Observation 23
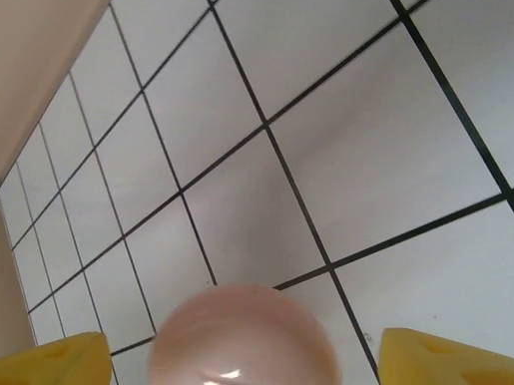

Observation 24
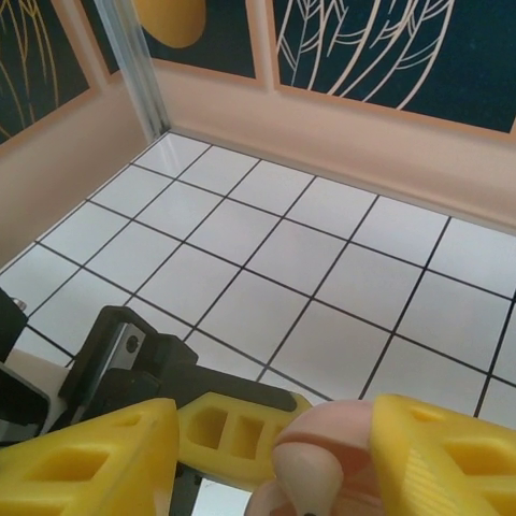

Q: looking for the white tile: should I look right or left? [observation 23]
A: right
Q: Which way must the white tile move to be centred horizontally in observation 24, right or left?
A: left
